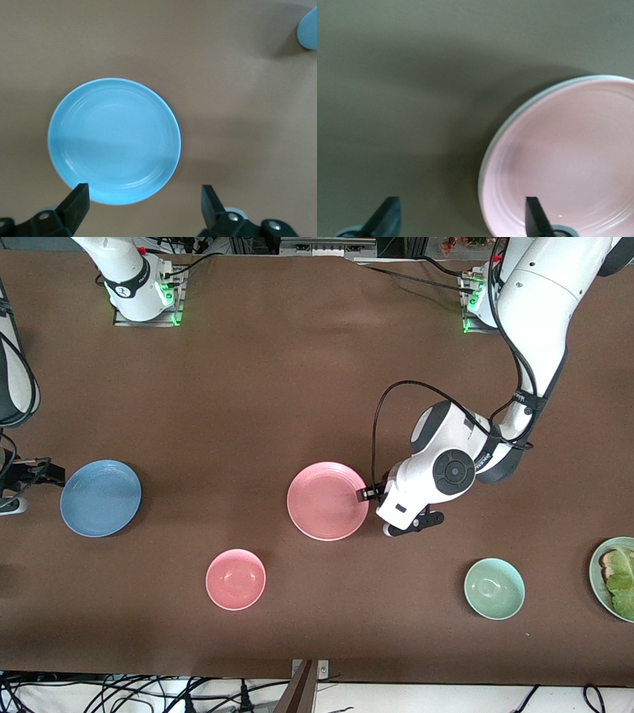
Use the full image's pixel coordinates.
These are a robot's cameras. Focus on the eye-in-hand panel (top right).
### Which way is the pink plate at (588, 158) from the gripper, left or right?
right

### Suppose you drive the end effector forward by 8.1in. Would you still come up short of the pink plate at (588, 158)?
no

